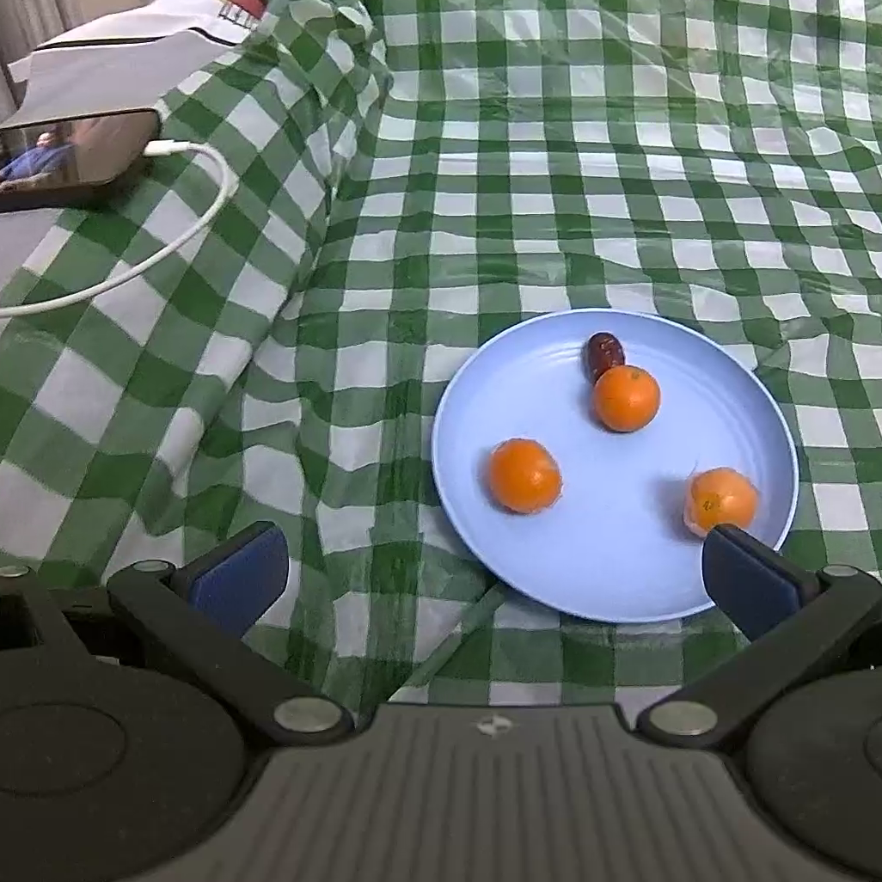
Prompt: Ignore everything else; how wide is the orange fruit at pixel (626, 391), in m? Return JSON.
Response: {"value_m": 0.038}

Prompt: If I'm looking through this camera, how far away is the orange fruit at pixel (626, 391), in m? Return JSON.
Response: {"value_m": 0.352}

